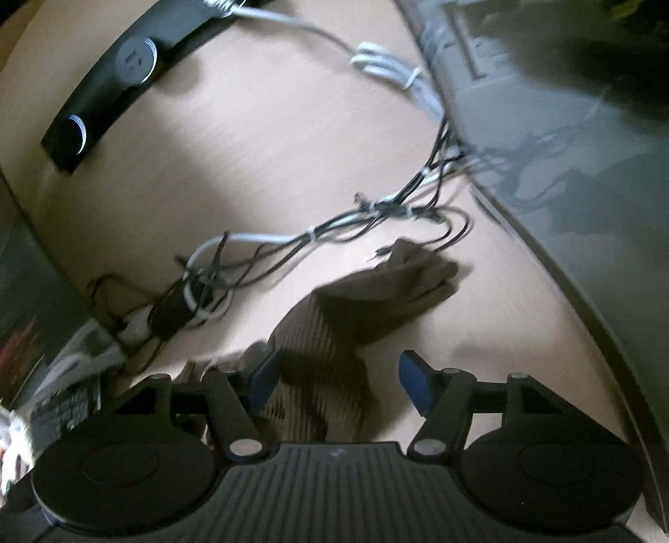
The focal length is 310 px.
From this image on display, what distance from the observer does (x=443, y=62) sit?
201 millimetres

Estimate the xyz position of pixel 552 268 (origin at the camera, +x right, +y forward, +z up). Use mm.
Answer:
(153, 190, 15)

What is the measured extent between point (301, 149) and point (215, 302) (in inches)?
9.34

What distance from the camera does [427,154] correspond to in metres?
0.345

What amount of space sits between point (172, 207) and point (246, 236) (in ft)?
0.392

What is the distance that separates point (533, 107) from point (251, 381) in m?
0.191

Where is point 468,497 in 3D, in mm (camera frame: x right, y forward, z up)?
(23, 45, -38)

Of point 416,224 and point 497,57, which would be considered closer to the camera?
point 497,57

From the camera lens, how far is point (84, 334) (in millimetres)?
236

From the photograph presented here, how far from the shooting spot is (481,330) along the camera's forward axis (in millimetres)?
218

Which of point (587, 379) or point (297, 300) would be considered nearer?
point (587, 379)

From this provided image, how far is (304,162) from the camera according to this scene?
0.355m

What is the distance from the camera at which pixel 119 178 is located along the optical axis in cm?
34.7

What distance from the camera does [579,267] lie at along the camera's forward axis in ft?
0.515

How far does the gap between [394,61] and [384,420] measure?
12.74 inches

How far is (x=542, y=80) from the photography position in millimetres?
105

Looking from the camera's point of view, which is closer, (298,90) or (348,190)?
(298,90)

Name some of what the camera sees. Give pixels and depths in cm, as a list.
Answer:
- black power strip [112,79]: 23.1 cm
